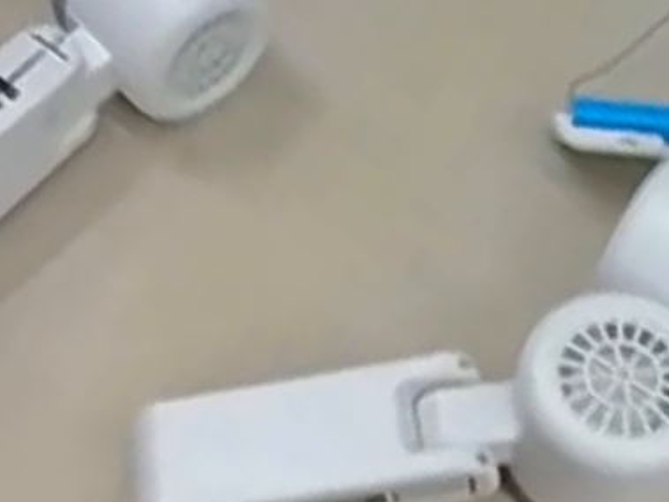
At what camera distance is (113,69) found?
1.507 ft

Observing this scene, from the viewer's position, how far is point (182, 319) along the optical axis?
0.46 metres

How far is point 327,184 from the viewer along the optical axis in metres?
0.47

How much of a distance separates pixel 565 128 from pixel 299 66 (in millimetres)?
98

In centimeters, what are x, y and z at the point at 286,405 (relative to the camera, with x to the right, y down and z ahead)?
(-1.4, 4.5, 40.1)

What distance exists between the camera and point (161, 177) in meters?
0.47

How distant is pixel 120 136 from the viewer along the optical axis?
18.71 inches

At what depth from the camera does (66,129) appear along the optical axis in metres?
0.46

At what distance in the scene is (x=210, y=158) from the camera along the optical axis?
0.48 meters

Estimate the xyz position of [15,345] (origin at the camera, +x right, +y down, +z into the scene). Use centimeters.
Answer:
(-10.3, 3.1, 45.0)

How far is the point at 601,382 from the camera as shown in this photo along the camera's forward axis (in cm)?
38.8

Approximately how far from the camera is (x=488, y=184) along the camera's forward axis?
47.2 centimetres

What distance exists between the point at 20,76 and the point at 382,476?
0.557 ft

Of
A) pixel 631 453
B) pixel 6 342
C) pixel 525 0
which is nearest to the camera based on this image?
pixel 631 453

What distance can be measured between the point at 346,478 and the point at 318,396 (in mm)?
25

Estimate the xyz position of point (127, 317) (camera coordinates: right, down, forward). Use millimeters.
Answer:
(-68, 22, 457)

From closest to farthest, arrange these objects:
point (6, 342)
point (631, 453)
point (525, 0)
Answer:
point (631, 453)
point (6, 342)
point (525, 0)

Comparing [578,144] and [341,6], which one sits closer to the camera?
[578,144]

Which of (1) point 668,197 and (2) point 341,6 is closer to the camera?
(1) point 668,197

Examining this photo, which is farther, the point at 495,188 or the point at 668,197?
the point at 495,188

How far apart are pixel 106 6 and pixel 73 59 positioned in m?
0.03

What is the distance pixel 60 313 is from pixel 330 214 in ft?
0.31

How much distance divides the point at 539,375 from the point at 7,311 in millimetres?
176
